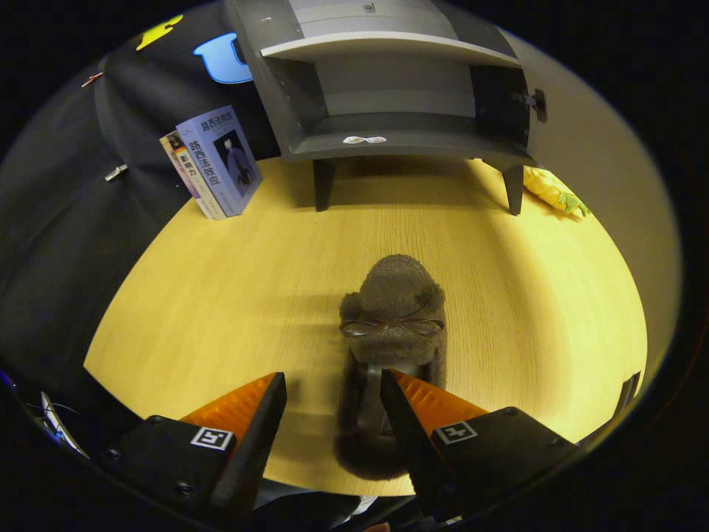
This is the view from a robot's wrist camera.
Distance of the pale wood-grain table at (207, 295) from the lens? 29.7 centimeters
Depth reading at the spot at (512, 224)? 32.2 centimeters
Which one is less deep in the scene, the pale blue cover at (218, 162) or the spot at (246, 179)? the pale blue cover at (218, 162)
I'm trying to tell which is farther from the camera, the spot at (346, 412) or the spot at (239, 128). the spot at (239, 128)
